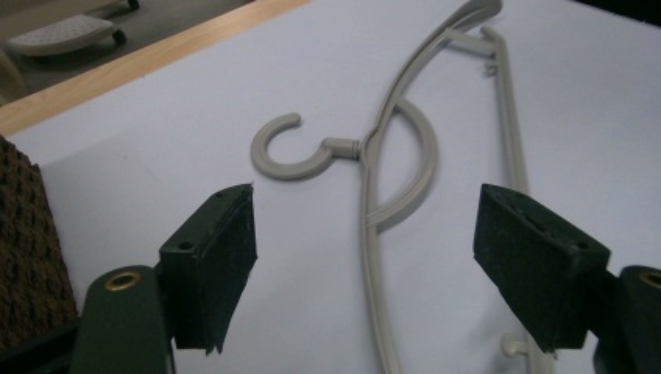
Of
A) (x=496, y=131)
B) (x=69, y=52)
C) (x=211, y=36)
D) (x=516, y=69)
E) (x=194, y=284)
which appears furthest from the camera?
(x=69, y=52)

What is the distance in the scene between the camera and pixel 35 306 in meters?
0.155

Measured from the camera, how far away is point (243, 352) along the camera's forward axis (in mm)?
174

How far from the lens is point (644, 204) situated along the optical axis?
0.674ft

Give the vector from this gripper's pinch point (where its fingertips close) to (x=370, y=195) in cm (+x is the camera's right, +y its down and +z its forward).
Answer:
(1.6, -0.2, 10.5)

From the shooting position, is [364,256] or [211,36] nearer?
[364,256]

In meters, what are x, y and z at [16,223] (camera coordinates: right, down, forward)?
(-0.172, 0.020, 0.184)

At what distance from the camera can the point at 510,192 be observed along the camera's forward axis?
0.092 m

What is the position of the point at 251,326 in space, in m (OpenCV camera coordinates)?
(-0.043, 0.075, 0.182)

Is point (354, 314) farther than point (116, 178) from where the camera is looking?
No

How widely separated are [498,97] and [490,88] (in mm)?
13

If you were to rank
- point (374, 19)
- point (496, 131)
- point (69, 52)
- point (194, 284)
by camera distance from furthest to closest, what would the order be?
1. point (69, 52)
2. point (374, 19)
3. point (496, 131)
4. point (194, 284)

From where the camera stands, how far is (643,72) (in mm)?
277

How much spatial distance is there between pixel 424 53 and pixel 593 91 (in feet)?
0.449

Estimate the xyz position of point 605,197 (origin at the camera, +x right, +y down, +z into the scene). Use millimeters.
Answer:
(173, 6, 211)

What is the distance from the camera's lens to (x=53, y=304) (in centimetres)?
16.9

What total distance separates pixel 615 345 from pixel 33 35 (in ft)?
6.606

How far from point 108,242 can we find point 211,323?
0.628ft

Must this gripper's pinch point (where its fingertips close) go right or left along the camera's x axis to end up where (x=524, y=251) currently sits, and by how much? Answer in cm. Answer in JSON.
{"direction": "right", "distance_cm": 3.6}

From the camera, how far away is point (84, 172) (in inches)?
10.20

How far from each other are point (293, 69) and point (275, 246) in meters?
0.183

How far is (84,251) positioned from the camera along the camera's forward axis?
0.218m

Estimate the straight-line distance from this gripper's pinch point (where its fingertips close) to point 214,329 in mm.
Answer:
58

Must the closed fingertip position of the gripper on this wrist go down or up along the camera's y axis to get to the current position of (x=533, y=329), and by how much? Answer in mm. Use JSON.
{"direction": "down", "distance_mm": 26}

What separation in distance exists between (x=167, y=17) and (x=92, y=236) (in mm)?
1789

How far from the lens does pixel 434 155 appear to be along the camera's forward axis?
0.762 feet

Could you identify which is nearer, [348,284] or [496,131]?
[348,284]
